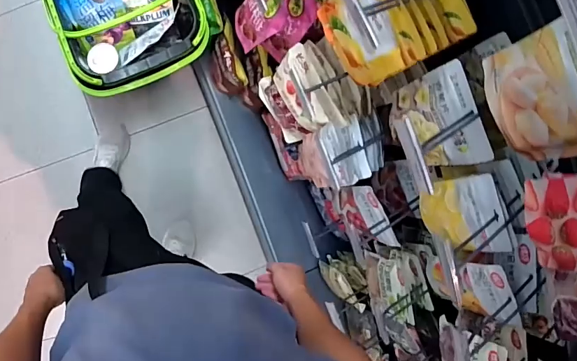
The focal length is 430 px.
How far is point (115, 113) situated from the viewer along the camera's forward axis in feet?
4.314

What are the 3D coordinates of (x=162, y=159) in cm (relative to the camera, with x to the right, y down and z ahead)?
(-40.4, -6.5, 133.9)

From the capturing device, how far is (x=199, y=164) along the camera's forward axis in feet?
4.533

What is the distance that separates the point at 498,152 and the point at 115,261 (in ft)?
2.236

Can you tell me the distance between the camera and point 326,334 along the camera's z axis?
0.577 metres

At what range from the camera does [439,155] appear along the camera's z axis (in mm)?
723

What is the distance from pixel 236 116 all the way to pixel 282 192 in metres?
0.280

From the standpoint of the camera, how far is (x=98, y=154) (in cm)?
125.0

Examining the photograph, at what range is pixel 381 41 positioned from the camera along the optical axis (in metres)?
0.651

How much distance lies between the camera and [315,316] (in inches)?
24.58

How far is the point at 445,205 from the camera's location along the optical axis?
29.31 inches

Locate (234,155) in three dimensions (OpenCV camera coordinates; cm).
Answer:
(-17.0, -7.8, 133.6)

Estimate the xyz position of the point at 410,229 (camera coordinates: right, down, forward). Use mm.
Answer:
(333, 139, 1129)

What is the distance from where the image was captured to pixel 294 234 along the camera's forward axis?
1390mm

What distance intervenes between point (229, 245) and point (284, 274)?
740mm
